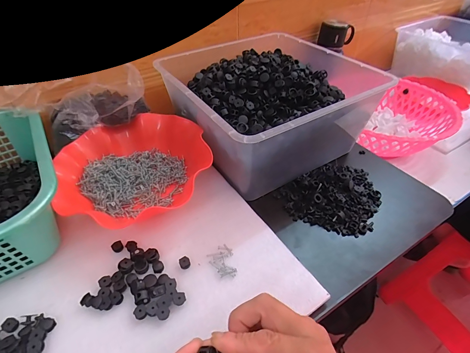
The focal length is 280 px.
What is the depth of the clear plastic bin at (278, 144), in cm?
49.9
